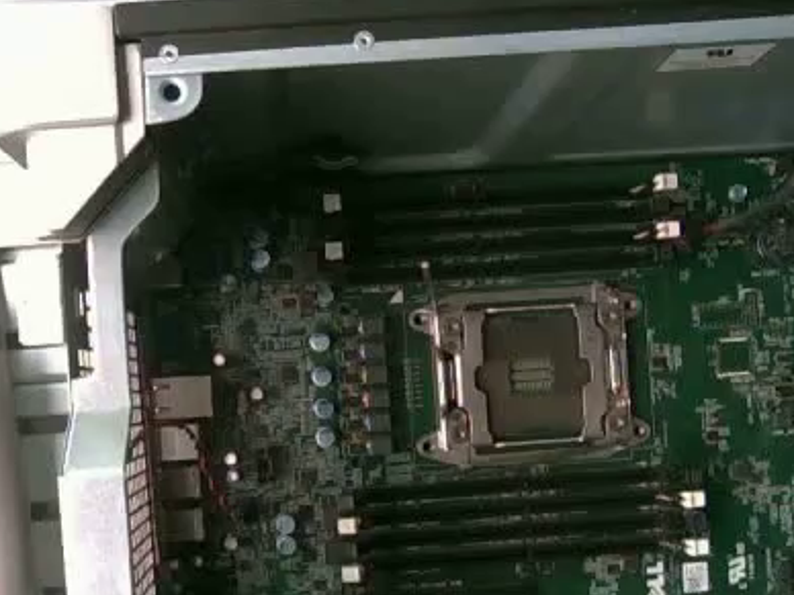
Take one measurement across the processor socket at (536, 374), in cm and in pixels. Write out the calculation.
Physical span ≈ 8.3 cm
Opposite edges: (437, 382), (627, 367)
Apparent span = sqrt((627 - 437)^2 + (382 - 367)^2) = 191 px
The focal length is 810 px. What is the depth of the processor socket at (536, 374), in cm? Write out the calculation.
Distance from the camera = focal length * physical span / apparent span = 810 * 8.3 / 191 = 35.2 cm
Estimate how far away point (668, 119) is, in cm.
30.6
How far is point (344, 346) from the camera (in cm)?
35.2
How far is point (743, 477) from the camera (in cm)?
35.5
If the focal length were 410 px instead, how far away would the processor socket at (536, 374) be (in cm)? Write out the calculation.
Distance from the camera = focal length * physical span / apparent span = 410 * 8.3 / 191 = 17.8 cm
